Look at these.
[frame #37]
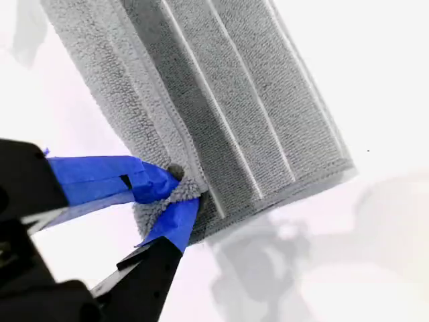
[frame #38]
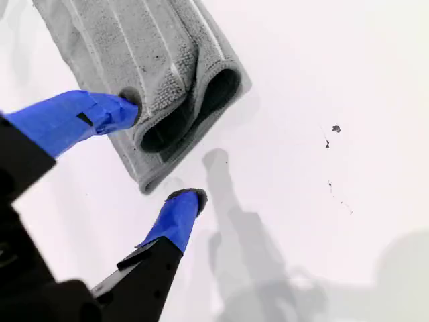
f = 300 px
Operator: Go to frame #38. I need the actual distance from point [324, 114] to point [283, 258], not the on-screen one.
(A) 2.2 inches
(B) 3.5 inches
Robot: B
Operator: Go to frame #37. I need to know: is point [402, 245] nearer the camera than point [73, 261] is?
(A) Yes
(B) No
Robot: A
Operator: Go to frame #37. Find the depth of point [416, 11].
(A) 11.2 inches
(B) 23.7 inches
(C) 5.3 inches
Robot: C
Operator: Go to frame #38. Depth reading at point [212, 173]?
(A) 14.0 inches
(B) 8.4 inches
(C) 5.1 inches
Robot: B
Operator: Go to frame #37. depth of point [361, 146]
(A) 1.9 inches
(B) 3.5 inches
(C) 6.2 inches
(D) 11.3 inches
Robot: C
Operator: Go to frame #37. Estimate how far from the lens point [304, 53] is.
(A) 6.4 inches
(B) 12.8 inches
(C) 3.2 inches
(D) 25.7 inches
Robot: A
